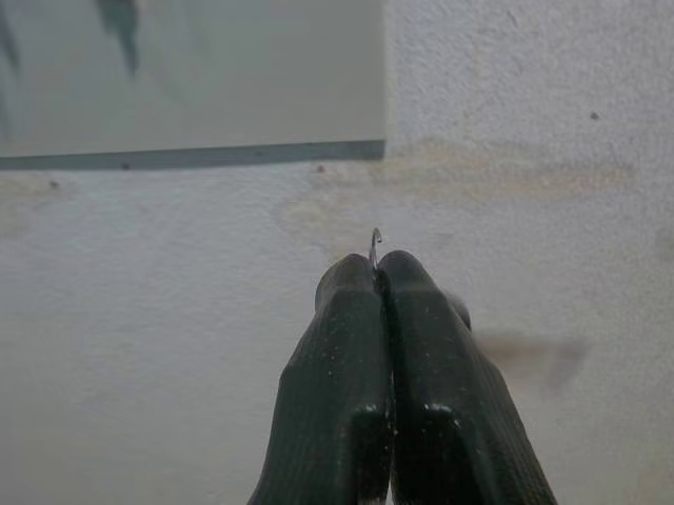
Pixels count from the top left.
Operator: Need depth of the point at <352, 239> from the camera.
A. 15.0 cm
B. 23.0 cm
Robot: B
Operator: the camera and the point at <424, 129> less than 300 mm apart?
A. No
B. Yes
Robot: B
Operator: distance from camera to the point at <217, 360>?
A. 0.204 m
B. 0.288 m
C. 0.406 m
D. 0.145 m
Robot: B
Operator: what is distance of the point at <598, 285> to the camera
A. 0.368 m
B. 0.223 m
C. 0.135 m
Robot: B
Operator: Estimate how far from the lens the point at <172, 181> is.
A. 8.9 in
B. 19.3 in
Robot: A
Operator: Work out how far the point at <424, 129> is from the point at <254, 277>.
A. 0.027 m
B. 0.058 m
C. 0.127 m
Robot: C
